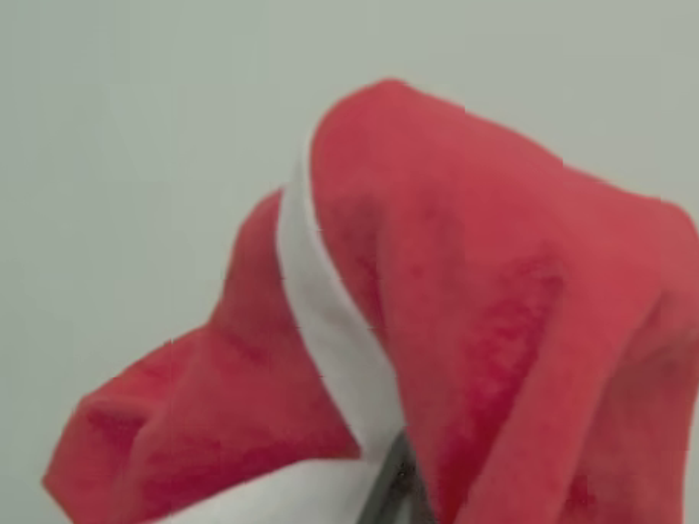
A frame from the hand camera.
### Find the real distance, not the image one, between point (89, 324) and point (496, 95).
12.4 in.

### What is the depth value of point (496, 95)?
20.8 in.

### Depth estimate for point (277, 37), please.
20.5 in.

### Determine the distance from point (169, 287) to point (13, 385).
5.0 in.

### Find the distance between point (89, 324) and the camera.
21.2 in.

